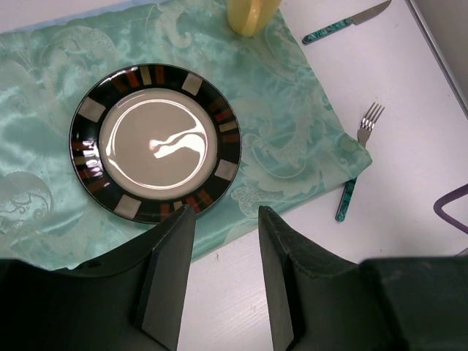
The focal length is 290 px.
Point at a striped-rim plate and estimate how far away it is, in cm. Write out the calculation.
Position in the image: (157, 142)
Endpoints: (71, 161), (238, 122)
Size in pixels = √((238 − 71)² + (161 − 122)²) = 171 px
True size ≈ 22.4 cm
Distance = focal length × true size / size in pixels = 290 × 22.4 / 171 = 38.0 cm
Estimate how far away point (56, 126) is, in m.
0.374
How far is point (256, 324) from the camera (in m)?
0.392
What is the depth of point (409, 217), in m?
0.481
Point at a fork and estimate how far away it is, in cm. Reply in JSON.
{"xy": [347, 196], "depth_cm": 45.3}
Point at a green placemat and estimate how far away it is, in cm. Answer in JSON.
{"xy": [292, 131], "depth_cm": 45.4}
